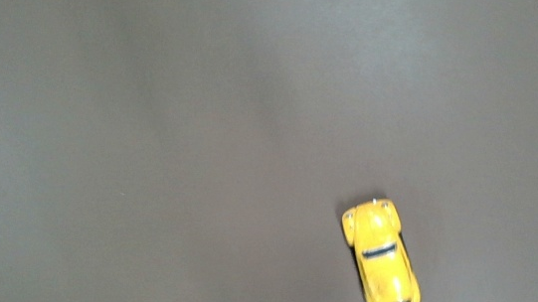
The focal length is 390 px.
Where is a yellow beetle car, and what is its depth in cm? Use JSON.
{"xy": [372, 226], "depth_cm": 31.1}
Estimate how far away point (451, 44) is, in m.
0.321
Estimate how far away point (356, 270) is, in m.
0.354
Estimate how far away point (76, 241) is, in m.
0.368
